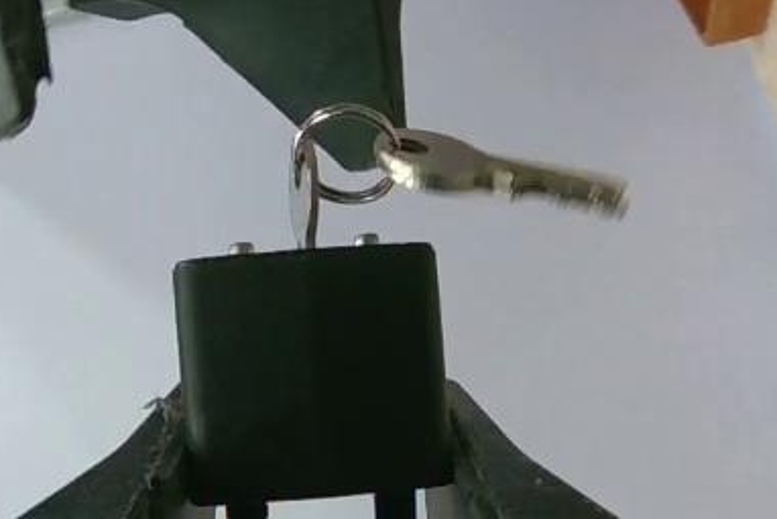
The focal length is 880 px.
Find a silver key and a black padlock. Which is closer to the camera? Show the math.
Silver key: at (474, 174), depth: about 15.8 cm
Black padlock: at (314, 393), depth: about 10.6 cm
Comparison: 10.6 < 15.8
Answer: black padlock
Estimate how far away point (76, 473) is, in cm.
78.1
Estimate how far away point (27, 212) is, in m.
0.88
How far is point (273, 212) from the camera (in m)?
0.83
